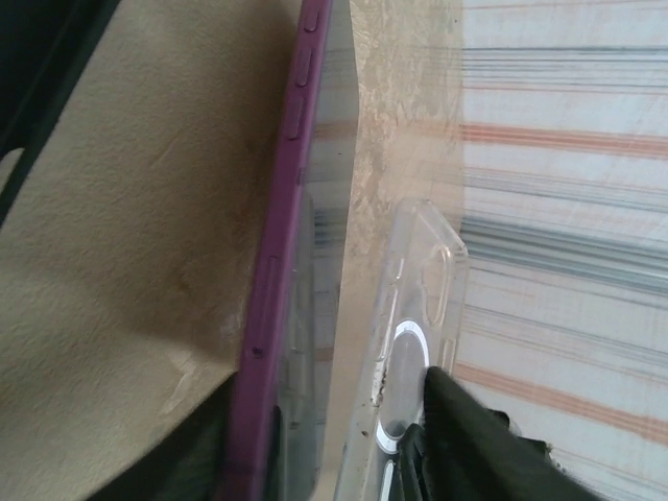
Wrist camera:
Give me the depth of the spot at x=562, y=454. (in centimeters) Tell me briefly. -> The spot at x=562, y=454 sits 64 centimeters from the camera.
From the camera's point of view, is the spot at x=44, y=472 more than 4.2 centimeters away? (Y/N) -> Y.
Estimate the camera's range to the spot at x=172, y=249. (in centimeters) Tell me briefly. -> The spot at x=172, y=249 sits 10 centimeters from the camera.
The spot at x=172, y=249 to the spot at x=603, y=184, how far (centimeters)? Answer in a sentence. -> The vector from the spot at x=172, y=249 to the spot at x=603, y=184 has a length of 61 centimeters.
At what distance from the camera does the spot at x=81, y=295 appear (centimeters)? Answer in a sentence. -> In this image, the depth of the spot at x=81, y=295 is roughly 8 centimeters.
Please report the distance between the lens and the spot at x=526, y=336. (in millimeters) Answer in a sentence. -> Along the camera's viewing axis, the spot at x=526, y=336 is 707 millimeters out.
